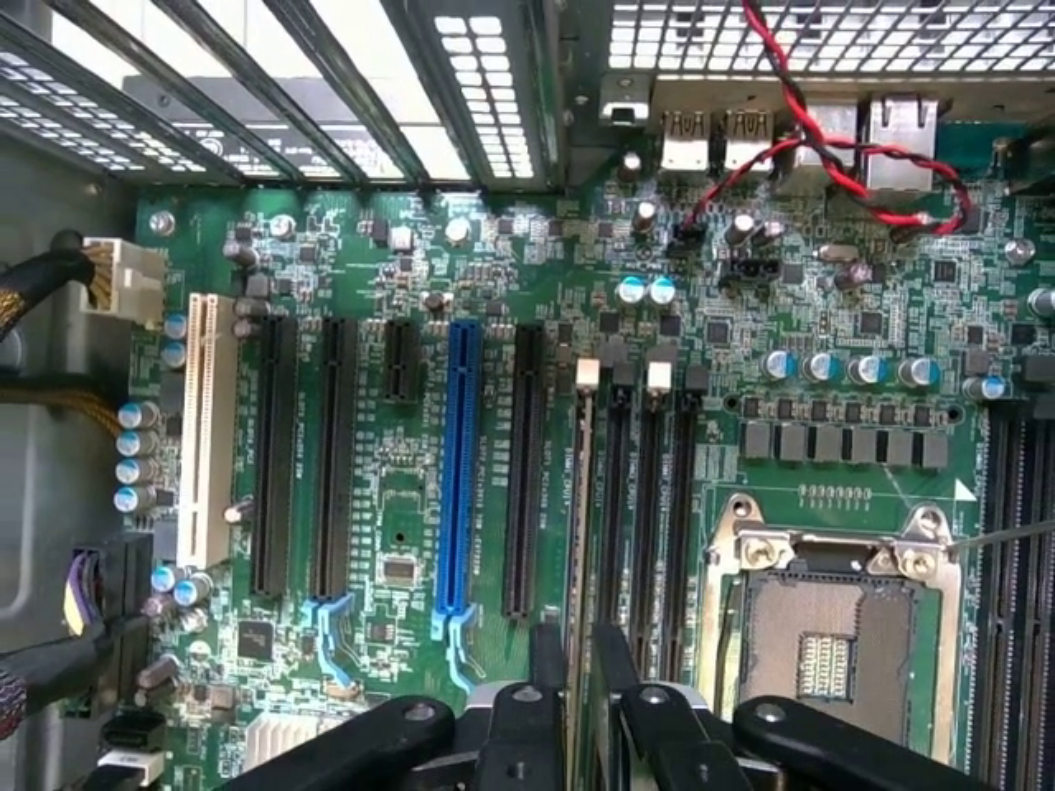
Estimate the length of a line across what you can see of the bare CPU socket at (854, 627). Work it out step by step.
Actual size ≈ 7.8 cm
Endpoints: (700, 619), (959, 634)
Size in the image = √((959 − 700)² + (634 − 619)²) = 259 px
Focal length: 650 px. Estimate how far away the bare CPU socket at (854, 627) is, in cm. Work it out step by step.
Distance from the camera = focal length × actual size / size in the image = 650 × 7.8 / 259 = 19.6 cm
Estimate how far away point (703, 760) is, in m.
0.078
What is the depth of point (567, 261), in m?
0.206
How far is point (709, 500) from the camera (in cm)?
20.2
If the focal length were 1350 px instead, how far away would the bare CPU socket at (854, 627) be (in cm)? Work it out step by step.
Distance from the camera = focal length × actual size / size in the image = 1350 × 7.8 / 259 = 40.7 cm
